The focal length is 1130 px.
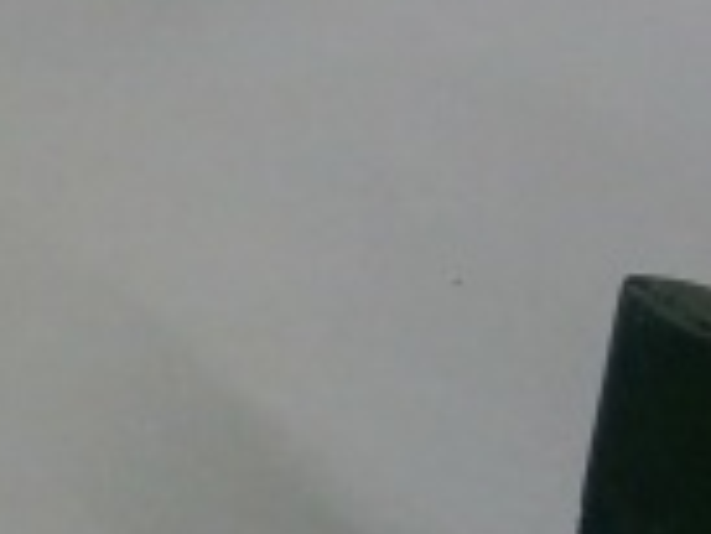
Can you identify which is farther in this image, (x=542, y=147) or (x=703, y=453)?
(x=542, y=147)

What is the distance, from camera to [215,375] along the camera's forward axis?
6.44 inches

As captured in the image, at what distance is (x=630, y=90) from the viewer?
192 millimetres

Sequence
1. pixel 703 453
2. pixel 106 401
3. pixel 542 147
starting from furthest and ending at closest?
1. pixel 542 147
2. pixel 106 401
3. pixel 703 453

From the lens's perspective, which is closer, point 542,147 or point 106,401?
point 106,401

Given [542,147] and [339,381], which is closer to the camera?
[339,381]

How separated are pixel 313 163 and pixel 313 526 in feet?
0.21

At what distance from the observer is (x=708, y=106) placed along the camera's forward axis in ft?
0.62

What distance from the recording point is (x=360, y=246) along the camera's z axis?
0.18 meters

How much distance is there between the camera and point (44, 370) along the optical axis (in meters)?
0.17

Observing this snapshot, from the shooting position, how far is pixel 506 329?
16.6 centimetres

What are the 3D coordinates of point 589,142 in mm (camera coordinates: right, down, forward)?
(34, -18, 186)

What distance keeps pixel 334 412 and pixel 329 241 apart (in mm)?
30

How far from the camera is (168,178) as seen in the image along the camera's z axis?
188mm

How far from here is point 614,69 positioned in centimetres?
19.5

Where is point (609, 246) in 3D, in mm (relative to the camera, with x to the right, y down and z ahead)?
(34, -2, 174)

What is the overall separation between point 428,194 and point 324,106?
0.03 m

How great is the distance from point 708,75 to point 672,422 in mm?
106

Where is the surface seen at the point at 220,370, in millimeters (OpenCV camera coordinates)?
(-20, 15, 164)

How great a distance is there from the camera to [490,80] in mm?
196

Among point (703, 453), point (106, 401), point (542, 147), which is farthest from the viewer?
point (542, 147)

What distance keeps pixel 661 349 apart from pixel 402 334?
0.224ft

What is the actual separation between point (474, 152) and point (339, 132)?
22mm
